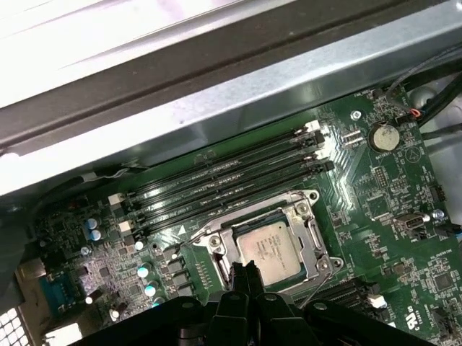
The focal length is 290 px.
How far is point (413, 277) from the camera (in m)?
0.22
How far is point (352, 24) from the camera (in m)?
0.07
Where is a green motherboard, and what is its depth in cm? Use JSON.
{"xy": [124, 241], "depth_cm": 21.5}
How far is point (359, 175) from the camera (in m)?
0.22
